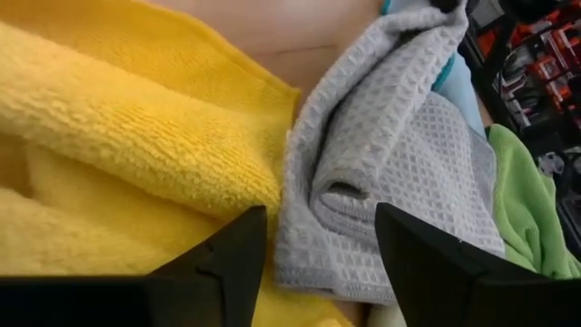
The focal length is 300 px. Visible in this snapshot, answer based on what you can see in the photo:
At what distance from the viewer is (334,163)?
0.405ft

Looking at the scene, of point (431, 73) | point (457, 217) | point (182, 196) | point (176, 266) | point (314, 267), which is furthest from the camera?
point (457, 217)

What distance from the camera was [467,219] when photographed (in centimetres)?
21.0

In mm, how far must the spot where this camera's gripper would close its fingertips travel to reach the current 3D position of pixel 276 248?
21

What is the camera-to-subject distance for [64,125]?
71 millimetres

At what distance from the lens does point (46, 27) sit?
0.088 metres

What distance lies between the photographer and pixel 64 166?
2.99 inches

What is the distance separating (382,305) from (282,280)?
71mm

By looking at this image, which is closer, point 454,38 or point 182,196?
point 182,196

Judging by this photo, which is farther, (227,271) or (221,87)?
(221,87)

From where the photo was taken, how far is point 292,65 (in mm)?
197

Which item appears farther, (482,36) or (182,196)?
(482,36)

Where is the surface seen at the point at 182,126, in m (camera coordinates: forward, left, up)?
(0.096, 0.036, 0.013)

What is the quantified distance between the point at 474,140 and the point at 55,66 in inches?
12.46

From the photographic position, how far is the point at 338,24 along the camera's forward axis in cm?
25.8

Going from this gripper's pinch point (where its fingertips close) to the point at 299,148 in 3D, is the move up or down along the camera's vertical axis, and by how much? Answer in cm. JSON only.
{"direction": "up", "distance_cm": 2.6}

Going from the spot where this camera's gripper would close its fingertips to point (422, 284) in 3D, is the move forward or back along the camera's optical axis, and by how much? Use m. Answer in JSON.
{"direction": "back", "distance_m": 0.035}

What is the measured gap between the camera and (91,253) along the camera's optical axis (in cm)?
6.9

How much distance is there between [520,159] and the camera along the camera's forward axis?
310 millimetres

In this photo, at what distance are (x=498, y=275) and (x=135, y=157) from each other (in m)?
0.090

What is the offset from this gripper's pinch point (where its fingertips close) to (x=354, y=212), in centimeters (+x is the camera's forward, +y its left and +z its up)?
(2.5, -1.8, -0.3)

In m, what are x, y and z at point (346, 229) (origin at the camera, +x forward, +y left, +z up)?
(0.132, -0.025, -0.029)

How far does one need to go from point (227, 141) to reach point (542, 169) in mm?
588

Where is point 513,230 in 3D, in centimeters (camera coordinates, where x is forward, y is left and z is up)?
(29.8, -22.7, -6.6)

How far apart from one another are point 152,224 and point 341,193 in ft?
0.250

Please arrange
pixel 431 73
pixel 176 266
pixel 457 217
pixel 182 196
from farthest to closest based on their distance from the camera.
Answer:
pixel 457 217
pixel 431 73
pixel 182 196
pixel 176 266

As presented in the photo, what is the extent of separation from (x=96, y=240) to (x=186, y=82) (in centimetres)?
7.9
